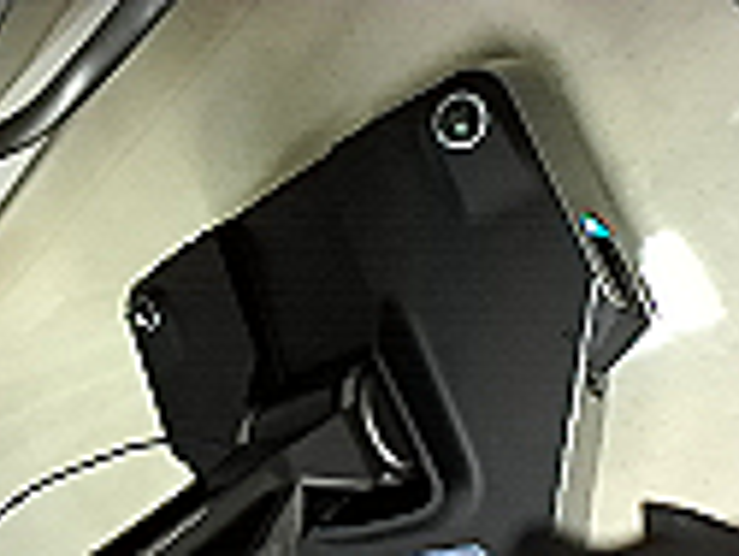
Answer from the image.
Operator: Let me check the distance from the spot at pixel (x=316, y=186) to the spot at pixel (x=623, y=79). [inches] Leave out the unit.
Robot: 17.2
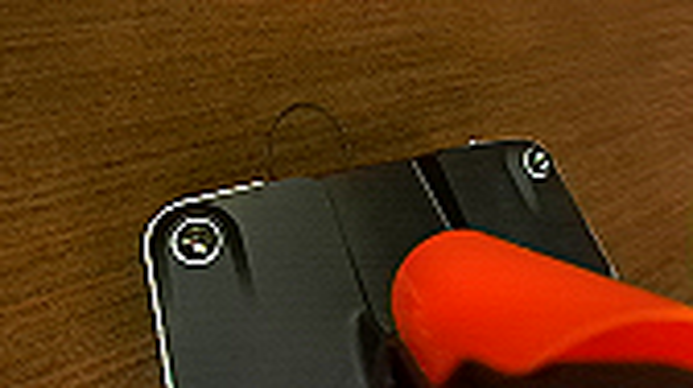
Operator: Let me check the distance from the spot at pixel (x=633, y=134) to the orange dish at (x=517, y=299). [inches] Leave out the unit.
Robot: 48.6
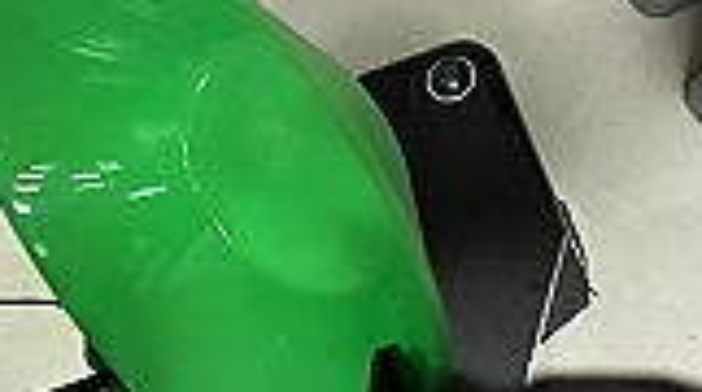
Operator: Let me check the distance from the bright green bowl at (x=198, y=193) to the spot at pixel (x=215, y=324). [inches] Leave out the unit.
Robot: 2.6
